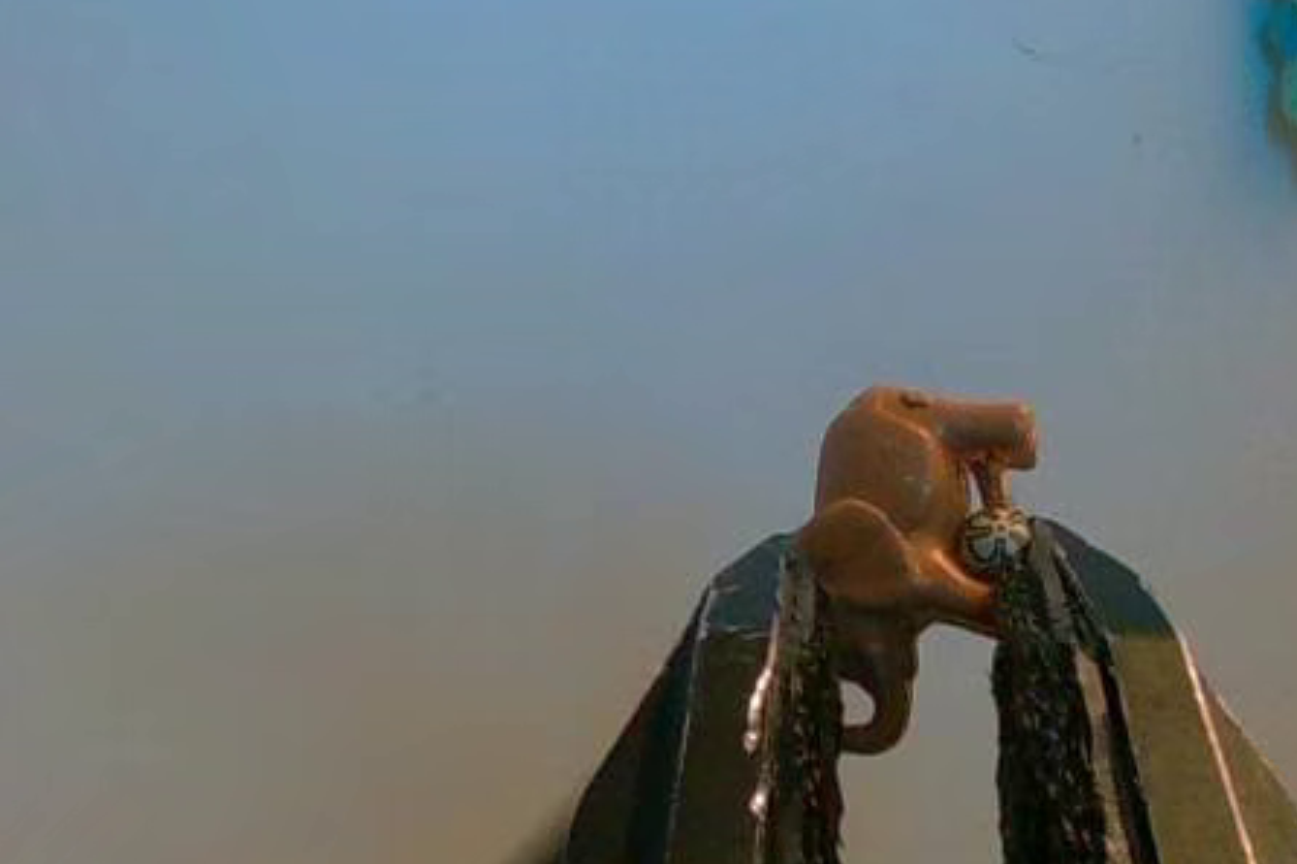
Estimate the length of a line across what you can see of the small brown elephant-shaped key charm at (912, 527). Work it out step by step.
Actual span ≈ 3.6 cm
Edges: (880, 752), (932, 392)
Span in the image = sqrt((932 - 880)^2 + (752 - 392)^2) = 364 px
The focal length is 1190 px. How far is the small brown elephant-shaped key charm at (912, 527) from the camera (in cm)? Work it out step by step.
Distance from the camera = focal length * actual span / span in the image = 1190 * 3.6 / 364 = 11.8 cm
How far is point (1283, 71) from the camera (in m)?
0.33
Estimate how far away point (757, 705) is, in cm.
8.3
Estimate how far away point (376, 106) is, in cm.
26.6
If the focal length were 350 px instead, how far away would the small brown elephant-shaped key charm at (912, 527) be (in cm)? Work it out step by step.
Distance from the camera = focal length * actual span / span in the image = 350 * 3.6 / 364 = 3.5 cm
